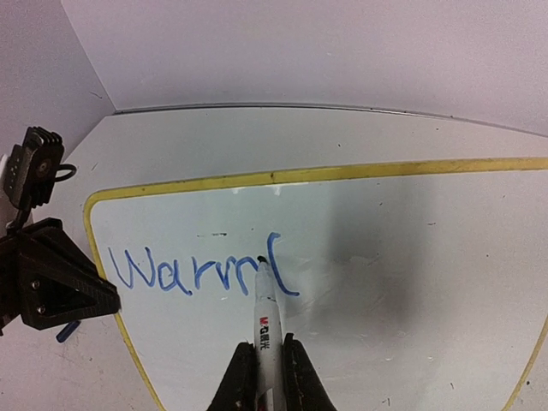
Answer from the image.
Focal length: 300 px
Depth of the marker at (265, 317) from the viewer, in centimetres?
Around 10.5 cm.

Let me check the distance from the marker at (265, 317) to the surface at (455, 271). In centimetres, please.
Roughly 9.9 cm in a straight line.

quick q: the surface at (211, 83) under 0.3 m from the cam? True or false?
false

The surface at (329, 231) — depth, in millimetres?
Depth: 135 mm.

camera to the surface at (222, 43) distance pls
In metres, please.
It's roughly 0.513 m from the lens.

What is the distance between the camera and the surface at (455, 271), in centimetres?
It's 12.7 cm away.

